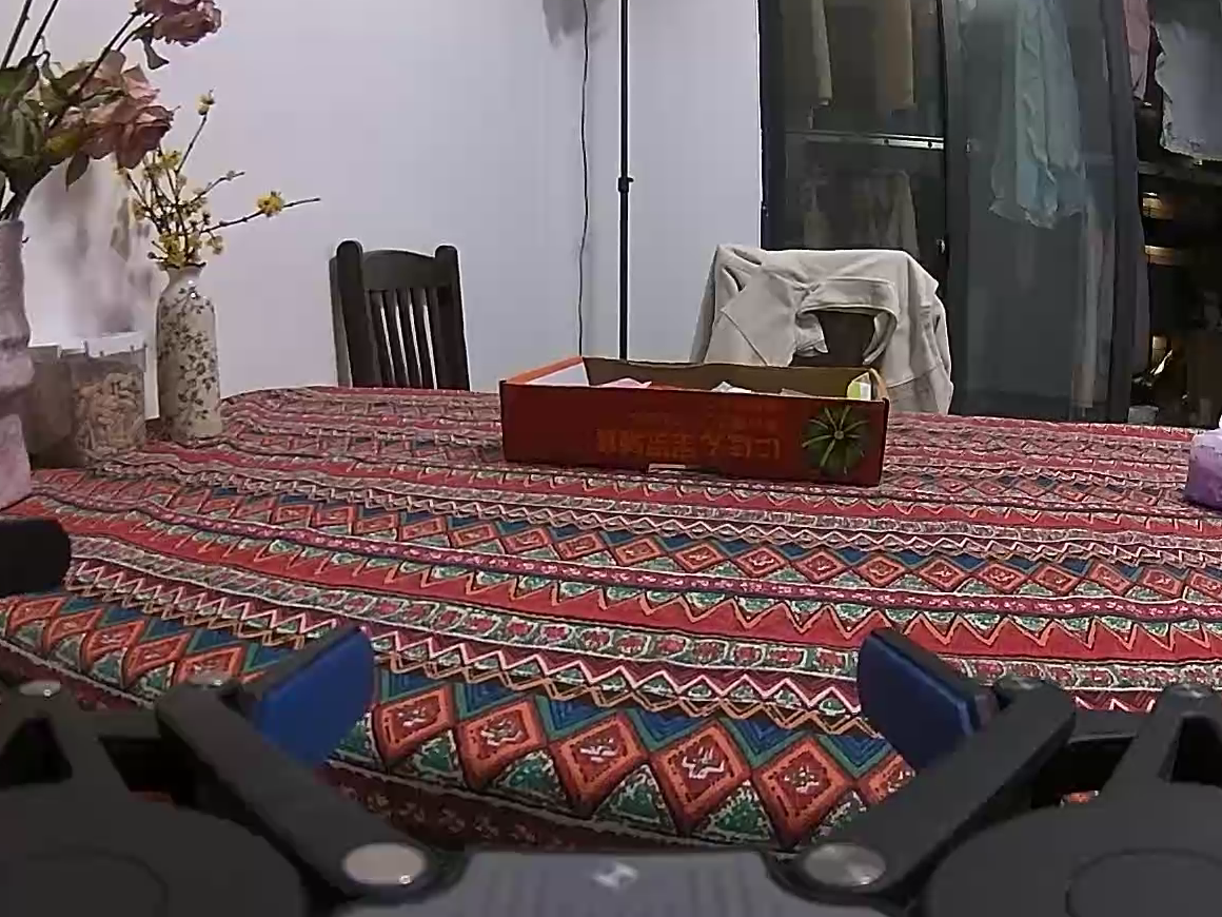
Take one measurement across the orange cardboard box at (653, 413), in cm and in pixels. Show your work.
True size ≈ 31.4 cm
Edge pixels: (501, 405), (885, 427)
Apparent size = √((885 - 501)² + (427 - 405)²) = 385 px
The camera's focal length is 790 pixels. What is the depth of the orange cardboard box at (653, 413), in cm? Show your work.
Depth = focal length · true size / apparent size = 790 · 31.4 / 385 = 64.4 cm
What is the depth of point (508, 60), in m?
1.694
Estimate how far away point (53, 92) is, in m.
0.477
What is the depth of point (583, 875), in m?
0.055
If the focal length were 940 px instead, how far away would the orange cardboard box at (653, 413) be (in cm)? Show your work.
Depth = focal length · true size / apparent size = 940 · 31.4 / 385 = 76.7 cm
